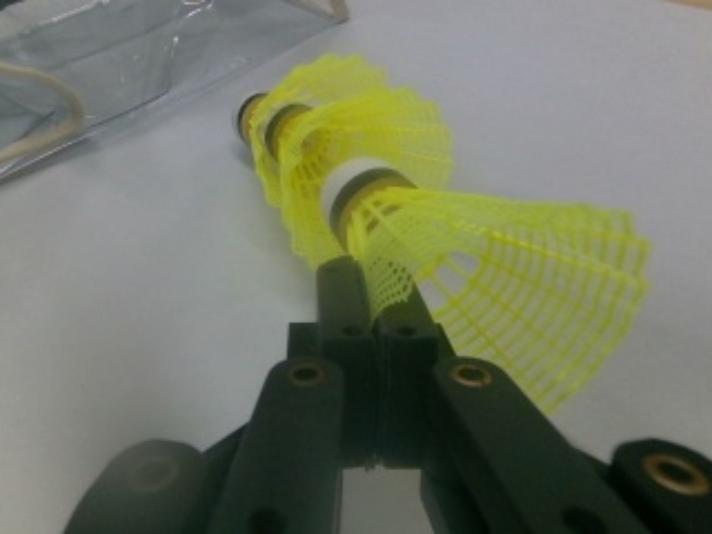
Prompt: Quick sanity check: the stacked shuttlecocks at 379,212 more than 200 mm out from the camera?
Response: no

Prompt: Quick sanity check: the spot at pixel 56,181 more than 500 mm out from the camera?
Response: no

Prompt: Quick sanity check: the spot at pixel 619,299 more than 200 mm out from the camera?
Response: no

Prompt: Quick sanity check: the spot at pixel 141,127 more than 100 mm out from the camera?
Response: yes

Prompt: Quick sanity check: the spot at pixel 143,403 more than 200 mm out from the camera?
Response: no

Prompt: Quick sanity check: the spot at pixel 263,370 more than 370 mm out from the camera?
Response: no

